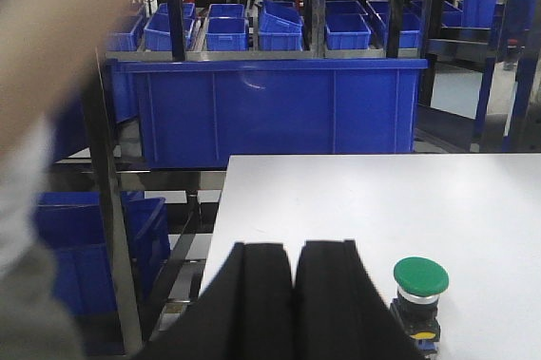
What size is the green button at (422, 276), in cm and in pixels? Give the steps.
Real size ≈ 3.6 cm
Opposite edges: (394, 276), (447, 276)
Apparent size = 447 − 394 = 53 px
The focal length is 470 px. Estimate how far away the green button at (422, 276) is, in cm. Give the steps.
Distance = focal length × real size / apparent size = 470 × 3.6 / 53 = 31.9 cm
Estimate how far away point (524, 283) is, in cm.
42.8
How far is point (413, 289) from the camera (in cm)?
31.8
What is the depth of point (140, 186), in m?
0.784
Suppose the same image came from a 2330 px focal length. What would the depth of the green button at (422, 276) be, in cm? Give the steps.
Distance = focal length × real size / apparent size = 2330 × 3.6 / 53 = 158.3 cm
